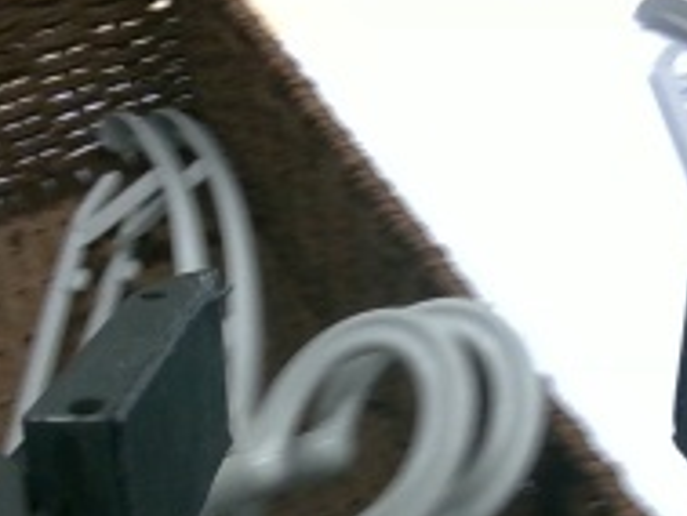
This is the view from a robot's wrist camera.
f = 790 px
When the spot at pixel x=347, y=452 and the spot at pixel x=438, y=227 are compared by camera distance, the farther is the spot at pixel x=438, y=227.
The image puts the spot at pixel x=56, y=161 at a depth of 37.1cm.
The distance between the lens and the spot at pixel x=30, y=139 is 36.0cm.
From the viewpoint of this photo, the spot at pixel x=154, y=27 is 35.3cm away.
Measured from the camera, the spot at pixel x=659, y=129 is 42.5cm away.
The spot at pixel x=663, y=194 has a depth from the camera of 39.3cm.
